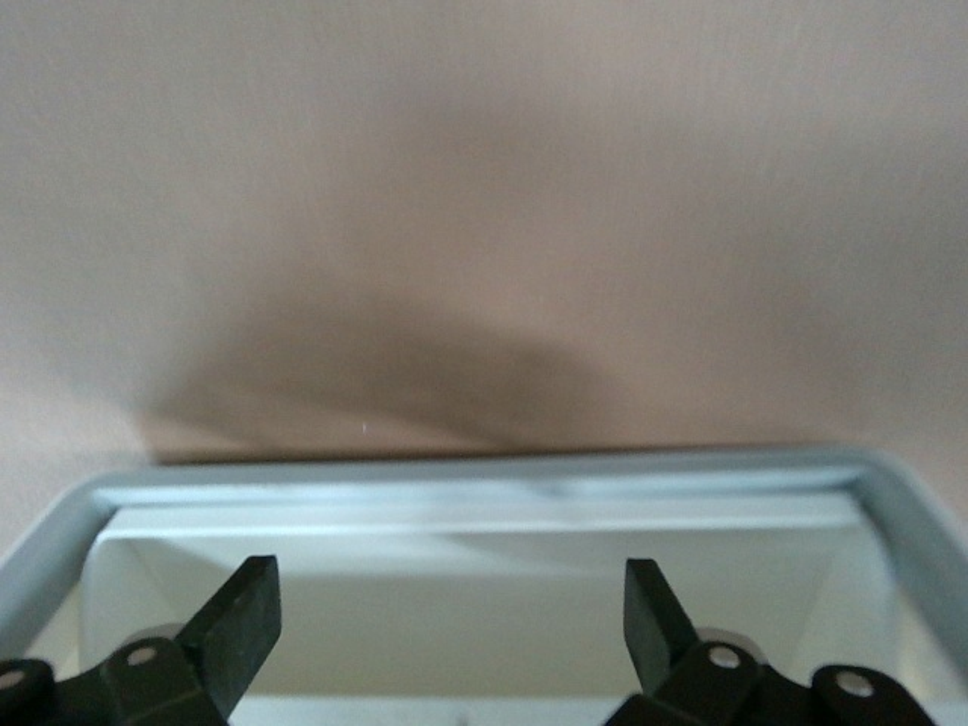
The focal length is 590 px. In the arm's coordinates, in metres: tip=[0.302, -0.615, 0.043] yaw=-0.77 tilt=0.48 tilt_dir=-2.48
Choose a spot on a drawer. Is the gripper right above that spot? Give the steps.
Drawer: at (454, 481)
Spot straight below the gripper: (462, 517)
Error right in the picture: about -0.003 m
Error up in the picture: about 0.005 m
Picture right, in the arm's axes = (cos(yaw), sin(yaw)) = (cos(-0.77), sin(-0.77)) = (0.718, -0.696)
Picture up, in the arm's axes = (-sin(yaw), cos(yaw)) = (0.696, 0.718)
Move = error right * picture right + error up * picture up = -0.003 * (0.718, -0.696) + 0.005 * (0.696, 0.718) = (0.001, 0.006) m
New position = tip + move = (0.302, -0.615) + (0.001, 0.006) = (0.303, -0.609) m
Distance to move = sqrt(0.001^2 + 0.006^2) = 0.006 m
Lined up (within 0.02 m)? 0.006 < 0.02, so yes
